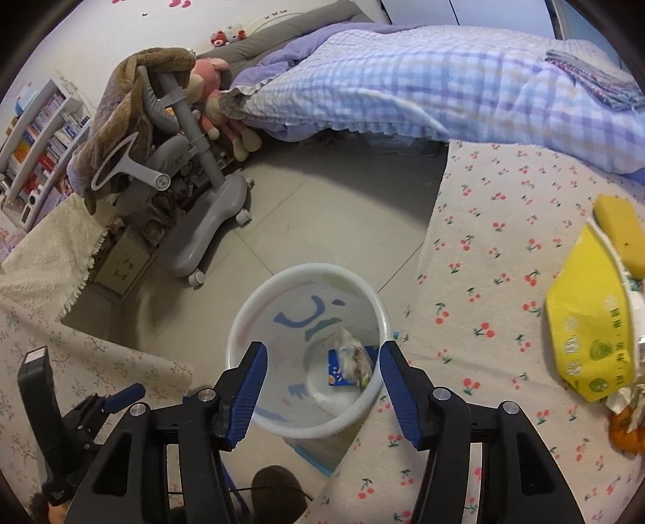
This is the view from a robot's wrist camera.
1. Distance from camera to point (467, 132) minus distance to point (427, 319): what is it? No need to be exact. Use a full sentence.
The range offset of point (467, 132) beyond point (427, 319) is 142 mm.
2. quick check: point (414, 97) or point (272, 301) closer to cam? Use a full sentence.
Looking at point (414, 97) and point (272, 301), the camera sits closer to point (272, 301).
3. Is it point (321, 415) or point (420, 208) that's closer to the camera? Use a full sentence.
Of point (321, 415) and point (420, 208), the one in front from the camera's view is point (321, 415).
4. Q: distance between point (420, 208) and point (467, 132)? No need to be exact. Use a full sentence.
Point (420, 208) and point (467, 132) are 323 mm apart.
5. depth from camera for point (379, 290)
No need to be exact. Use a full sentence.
The camera sees point (379, 290) at a depth of 582 mm.
